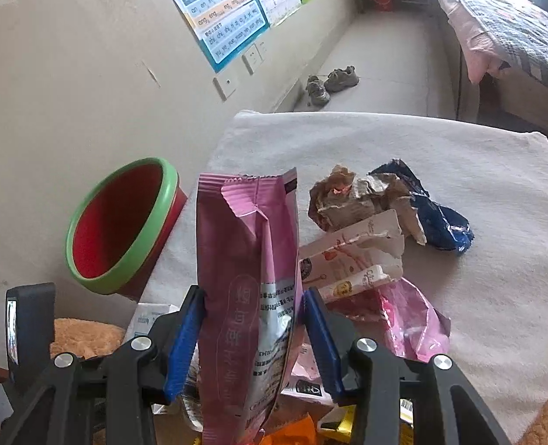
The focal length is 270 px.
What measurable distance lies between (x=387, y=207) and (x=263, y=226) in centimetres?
13.7

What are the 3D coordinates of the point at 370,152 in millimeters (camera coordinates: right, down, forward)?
(119, -85, 305)

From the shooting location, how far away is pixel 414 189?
0.737ft

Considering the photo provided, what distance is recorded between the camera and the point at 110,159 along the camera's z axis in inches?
20.36

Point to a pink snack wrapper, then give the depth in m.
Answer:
[248,283], 0.092 m

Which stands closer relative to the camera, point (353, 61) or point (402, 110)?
point (402, 110)

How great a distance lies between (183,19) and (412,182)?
0.713 meters

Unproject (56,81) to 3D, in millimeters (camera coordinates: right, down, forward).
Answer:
(-426, -290, 345)

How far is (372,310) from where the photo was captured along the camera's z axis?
18.9cm

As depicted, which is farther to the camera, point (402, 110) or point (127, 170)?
point (402, 110)

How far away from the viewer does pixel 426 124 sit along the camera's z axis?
0.301 meters

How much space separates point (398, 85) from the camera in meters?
1.022

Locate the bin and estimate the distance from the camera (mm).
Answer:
(121, 226), 477 mm

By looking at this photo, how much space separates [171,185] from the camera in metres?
0.343

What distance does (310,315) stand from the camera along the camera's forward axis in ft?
0.323

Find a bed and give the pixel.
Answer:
(514, 30)

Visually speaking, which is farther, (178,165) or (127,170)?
(178,165)

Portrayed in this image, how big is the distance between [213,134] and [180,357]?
2.611 ft

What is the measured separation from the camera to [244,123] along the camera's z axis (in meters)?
0.411

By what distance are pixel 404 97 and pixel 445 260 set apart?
1.032m
